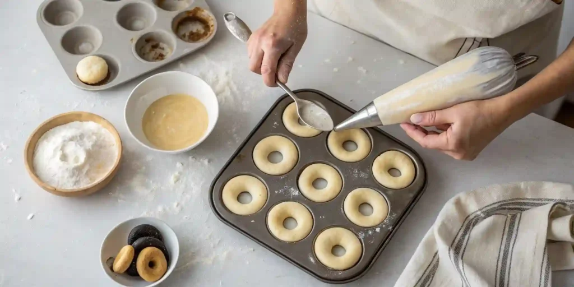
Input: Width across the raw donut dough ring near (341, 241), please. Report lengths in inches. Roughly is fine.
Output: Somewhere near 3 in.
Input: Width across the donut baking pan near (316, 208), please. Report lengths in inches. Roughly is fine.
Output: Somewhere near 10 in.
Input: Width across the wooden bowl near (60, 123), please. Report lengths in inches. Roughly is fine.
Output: Somewhere near 6 in.
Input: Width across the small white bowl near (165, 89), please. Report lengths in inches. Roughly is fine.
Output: Somewhere near 6 in.
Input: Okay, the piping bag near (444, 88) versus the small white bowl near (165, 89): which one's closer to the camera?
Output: It looks like the piping bag is nearer.
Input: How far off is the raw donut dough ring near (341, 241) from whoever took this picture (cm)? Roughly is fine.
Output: Estimated at 101 cm.
